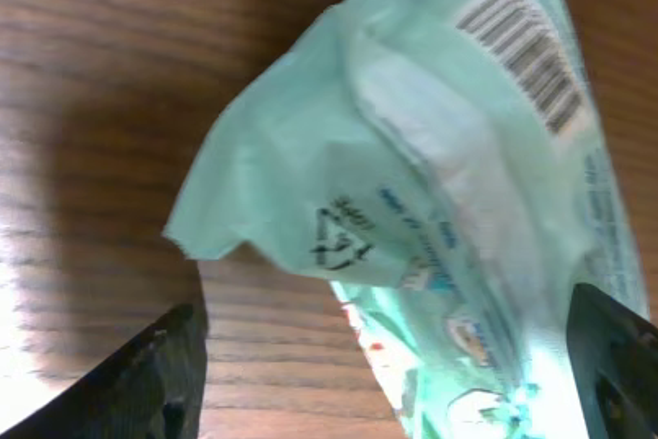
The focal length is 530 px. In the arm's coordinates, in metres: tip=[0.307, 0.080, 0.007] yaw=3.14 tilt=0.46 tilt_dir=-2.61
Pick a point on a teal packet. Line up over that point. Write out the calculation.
Teal packet: pixel (402, 165)
Where the gripper would land: (348, 314)
Offset right in the image ~ 0.002 m
Offset up in the image ~ 0.034 m
Image right, in the arm's axes = (cos(yaw), sin(yaw)) = (cos(3.14), sin(3.14)) = (-1.000, 0.002)
Image up, in the arm's axes = (-sin(yaw), cos(yaw)) = (-0.002, -1.000)
Move = offset right * image right + offset up * image up = 0.002 * (-1.000, 0.002) + 0.034 * (-0.002, -1.000) = (-0.002, -0.034) m
Target = tip + move = (0.307, 0.080) + (-0.002, -0.034) = (0.305, 0.046) m
Distance to move = sqrt((-0.002)**2 + (-0.034)**2) = 0.034 m
Already lined up (within 0.02 m)? 0.034 >= 0.02, so no
